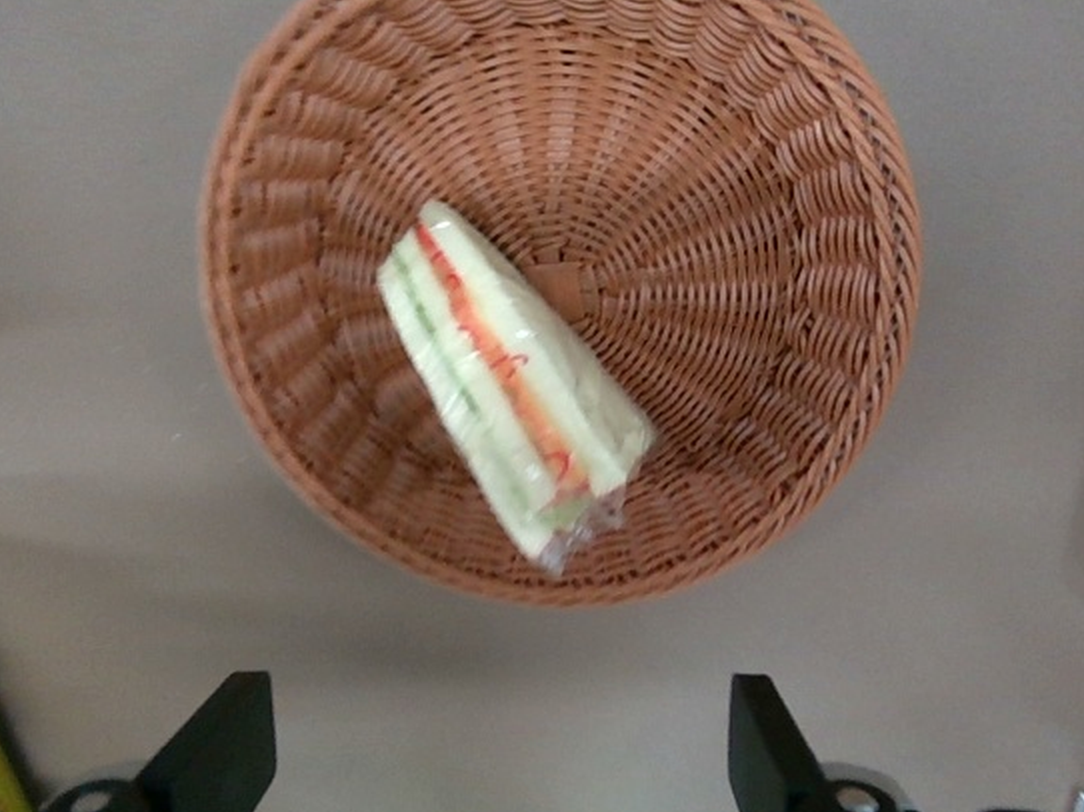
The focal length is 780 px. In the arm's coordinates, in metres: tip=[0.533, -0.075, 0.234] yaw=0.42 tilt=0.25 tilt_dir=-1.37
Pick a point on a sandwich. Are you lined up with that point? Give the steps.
Sandwich: pixel (513, 403)
Going straight down, the gripper lands at: (547, 442)
Offset right in the picture ≈ -0.013 m
Offset up in the picture ≈ 0.009 m
Picture right, in the arm's axes = (cos(yaw), sin(yaw)) = (cos(0.42), sin(0.42)) = (0.913, 0.408)
Picture up, in the arm's axes = (-sin(yaw), cos(yaw)) = (-0.408, 0.913)
Move = offset right × picture right + offset up × picture up = -0.013 × (0.913, 0.408) + 0.009 × (-0.408, 0.913) = (-0.016, 0.003) m
New position = tip + move = (0.533, -0.075) + (-0.016, 0.003) = (0.517, -0.072) m
Length of the move = √((-0.016)² + 0.003²) = 0.016 m
Lined up (within 0.02 m)? 0.016 < 0.02, so yes
